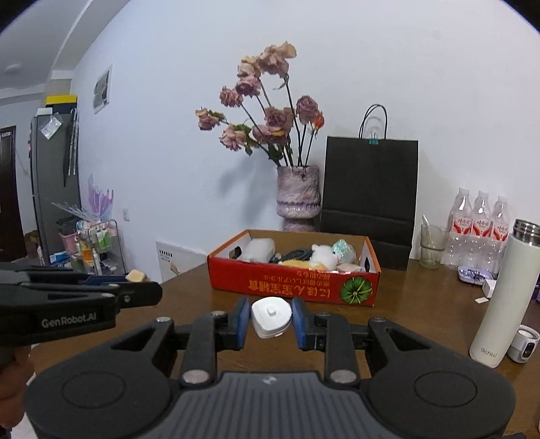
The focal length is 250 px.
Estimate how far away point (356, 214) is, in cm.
61.0
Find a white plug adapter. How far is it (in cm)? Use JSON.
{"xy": [271, 316], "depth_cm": 12.3}
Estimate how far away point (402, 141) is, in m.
0.50
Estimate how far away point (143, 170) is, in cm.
123.9
